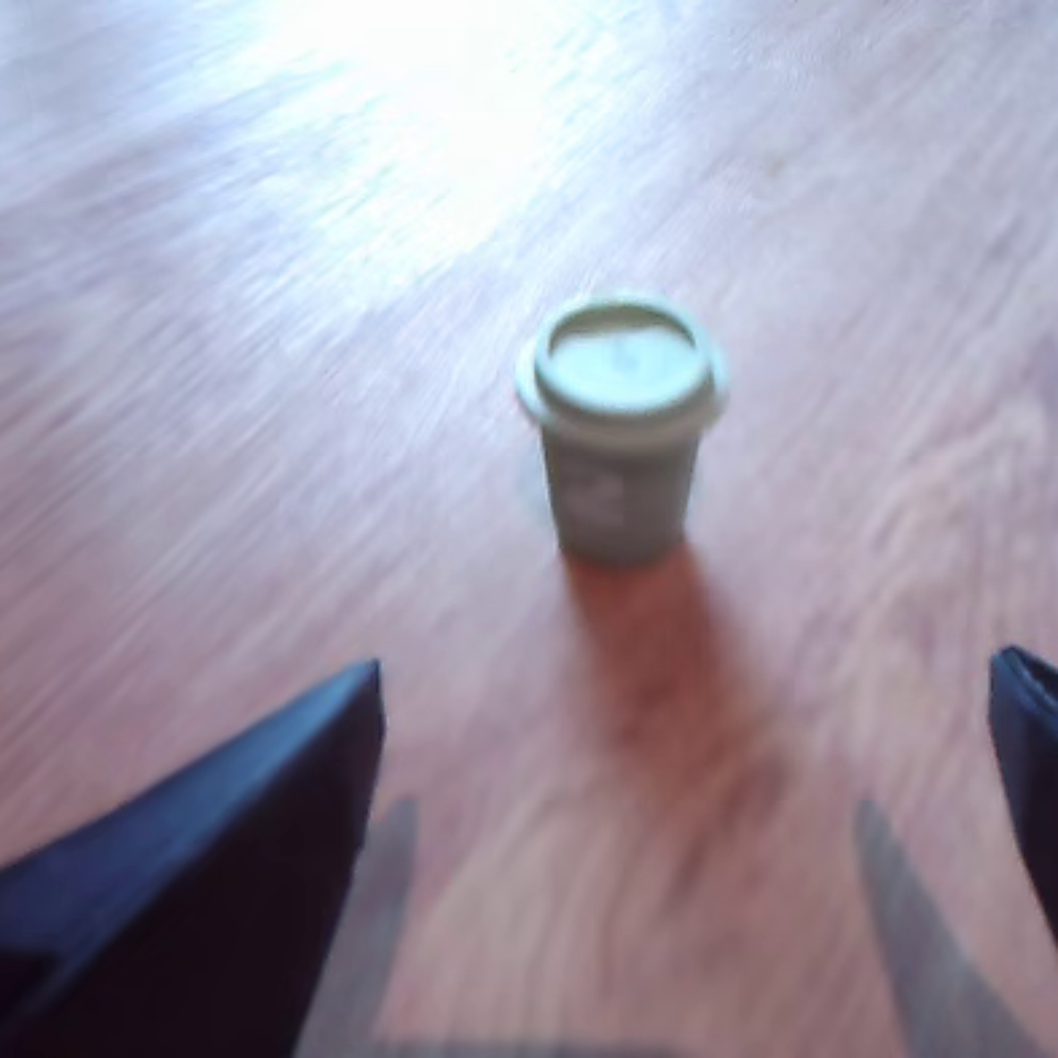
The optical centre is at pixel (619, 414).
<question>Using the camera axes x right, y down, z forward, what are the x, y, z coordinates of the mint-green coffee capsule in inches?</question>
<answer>(0.0, 0.1, 7.9)</answer>
